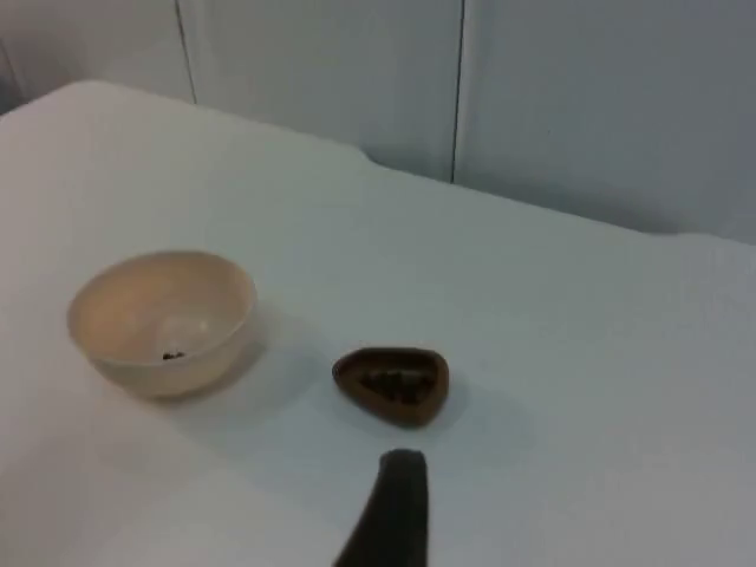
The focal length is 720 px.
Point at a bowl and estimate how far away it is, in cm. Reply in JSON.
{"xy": [161, 321], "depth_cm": 64.5}
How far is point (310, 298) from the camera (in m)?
0.690
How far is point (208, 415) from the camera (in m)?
0.575
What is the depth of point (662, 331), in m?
0.647
